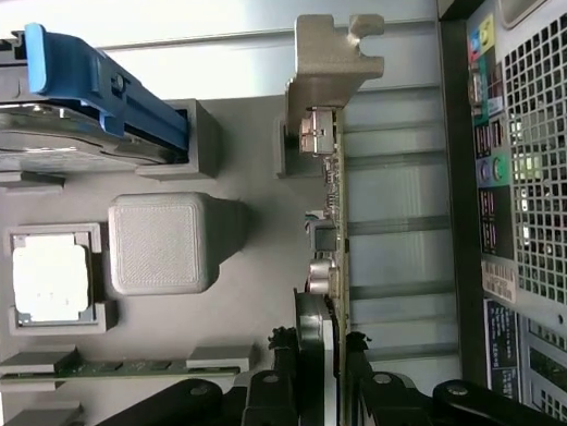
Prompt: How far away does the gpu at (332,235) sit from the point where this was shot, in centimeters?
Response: Maybe 14.8 centimeters.

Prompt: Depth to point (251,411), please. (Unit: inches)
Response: Close to 3.5 inches.

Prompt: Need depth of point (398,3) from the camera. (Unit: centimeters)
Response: 25.7 centimeters from the camera.

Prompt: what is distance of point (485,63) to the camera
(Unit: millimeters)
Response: Depth: 220 millimeters.

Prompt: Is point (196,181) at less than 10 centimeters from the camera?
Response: No

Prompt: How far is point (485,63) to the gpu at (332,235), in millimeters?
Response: It comes to 143 millimeters.

